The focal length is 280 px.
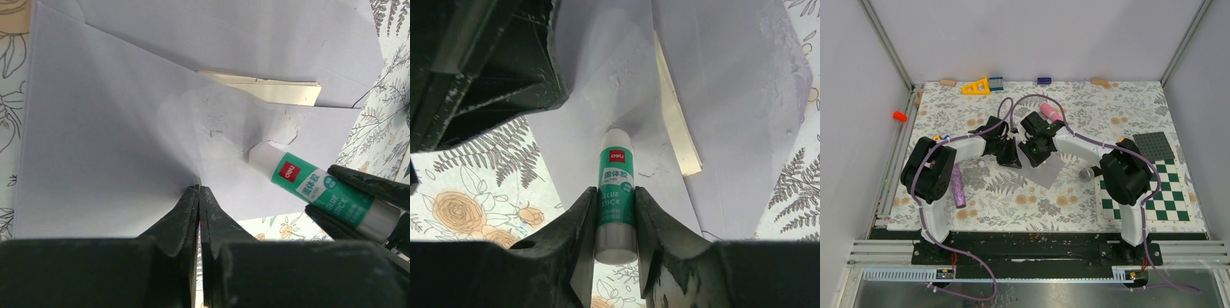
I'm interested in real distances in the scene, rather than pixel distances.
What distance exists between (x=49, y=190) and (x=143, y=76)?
0.058m

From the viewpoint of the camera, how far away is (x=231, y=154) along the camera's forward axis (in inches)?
6.10

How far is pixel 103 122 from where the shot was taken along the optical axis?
0.106 meters

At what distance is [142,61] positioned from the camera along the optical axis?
10.5 cm

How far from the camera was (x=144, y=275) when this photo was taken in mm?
33

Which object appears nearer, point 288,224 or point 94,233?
point 94,233

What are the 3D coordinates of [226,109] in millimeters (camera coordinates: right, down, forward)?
(11, -22, 138)

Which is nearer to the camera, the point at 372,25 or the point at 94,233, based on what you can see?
the point at 94,233

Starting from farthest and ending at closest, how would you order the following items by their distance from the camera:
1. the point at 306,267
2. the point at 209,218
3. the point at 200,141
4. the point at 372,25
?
the point at 372,25
the point at 200,141
the point at 209,218
the point at 306,267

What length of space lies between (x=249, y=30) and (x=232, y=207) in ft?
0.349

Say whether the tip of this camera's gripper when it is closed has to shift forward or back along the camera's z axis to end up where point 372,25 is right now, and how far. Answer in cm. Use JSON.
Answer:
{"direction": "forward", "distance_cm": 2.8}

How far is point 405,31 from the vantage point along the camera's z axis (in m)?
0.201

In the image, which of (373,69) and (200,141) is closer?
(200,141)

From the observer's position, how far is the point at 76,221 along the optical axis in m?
0.120

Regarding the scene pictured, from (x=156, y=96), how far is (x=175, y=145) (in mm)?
26

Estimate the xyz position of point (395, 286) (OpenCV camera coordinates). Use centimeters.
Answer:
(2.1, 1.5, 3.1)

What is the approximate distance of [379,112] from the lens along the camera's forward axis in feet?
0.780

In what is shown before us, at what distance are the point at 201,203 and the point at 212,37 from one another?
7.0cm

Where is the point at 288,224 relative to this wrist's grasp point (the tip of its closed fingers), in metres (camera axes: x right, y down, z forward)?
(0.076, 0.041, 0.089)

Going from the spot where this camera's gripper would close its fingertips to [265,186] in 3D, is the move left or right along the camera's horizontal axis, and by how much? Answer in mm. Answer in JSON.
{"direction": "right", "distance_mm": 45}

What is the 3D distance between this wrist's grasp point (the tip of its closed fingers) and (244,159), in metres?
0.035

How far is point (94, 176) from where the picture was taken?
115 mm

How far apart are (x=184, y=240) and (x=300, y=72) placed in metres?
0.124

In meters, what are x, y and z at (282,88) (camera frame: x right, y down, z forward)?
(0.044, -0.036, 0.155)

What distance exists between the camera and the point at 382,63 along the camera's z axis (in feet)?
0.667

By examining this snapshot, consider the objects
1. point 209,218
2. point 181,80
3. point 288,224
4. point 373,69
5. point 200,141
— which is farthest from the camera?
point 288,224

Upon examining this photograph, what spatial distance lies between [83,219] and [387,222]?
13.8 centimetres
